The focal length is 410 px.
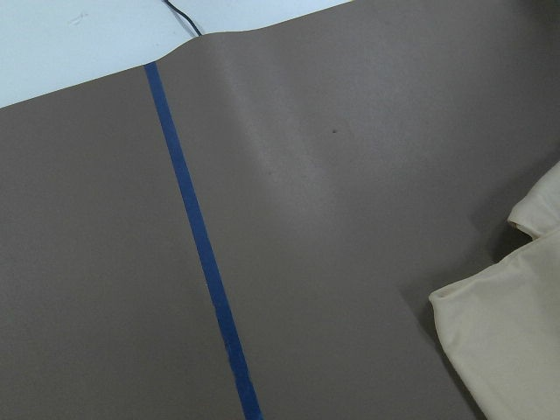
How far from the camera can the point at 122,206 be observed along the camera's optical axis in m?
0.301

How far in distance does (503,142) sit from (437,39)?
10.5 cm

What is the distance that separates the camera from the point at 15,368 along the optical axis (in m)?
0.265

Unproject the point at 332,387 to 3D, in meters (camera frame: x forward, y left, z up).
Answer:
(0.255, -0.032, -0.109)

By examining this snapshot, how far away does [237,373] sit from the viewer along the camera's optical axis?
10.21 inches

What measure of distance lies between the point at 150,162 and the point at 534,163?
11.32 inches

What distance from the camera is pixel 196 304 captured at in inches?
10.82

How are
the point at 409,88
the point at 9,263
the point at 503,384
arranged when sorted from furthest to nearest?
1. the point at 409,88
2. the point at 9,263
3. the point at 503,384

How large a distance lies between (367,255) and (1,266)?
0.259 metres

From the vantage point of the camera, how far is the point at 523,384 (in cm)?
24.9

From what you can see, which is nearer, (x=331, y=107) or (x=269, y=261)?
(x=269, y=261)

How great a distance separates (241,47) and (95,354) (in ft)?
0.861

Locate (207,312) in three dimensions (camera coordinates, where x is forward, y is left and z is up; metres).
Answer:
(0.273, 0.049, -0.067)

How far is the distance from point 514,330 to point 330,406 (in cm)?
12.8

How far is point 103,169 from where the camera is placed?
12.29 inches

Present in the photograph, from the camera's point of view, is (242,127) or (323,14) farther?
(323,14)

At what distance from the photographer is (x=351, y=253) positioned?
28.3cm

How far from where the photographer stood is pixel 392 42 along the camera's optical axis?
0.343m

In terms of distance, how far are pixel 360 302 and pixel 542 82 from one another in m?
0.232

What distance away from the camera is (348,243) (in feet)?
0.937

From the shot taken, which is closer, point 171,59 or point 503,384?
point 503,384

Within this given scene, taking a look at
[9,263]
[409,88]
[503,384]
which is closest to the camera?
[503,384]

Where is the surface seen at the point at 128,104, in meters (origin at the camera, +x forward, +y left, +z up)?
(0.331, 0.124, 0.088)
